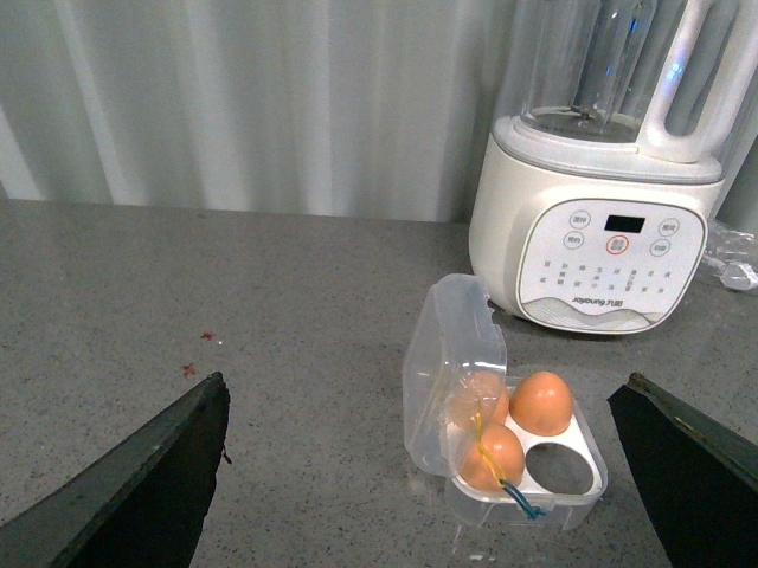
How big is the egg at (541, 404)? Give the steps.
Real size: about 4.3 cm
Endpoints: (541, 372), (541, 434)
Apparent size = 434 - 372 = 62 px
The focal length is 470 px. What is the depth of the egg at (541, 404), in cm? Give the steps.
Distance = focal length * real size / apparent size = 470 * 4.3 / 62 = 32.6 cm
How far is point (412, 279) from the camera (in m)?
0.558
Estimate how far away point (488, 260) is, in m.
0.470
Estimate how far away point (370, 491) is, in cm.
31.3
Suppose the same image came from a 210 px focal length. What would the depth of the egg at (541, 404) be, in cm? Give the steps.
Distance = focal length * real size / apparent size = 210 * 4.3 / 62 = 14.6 cm
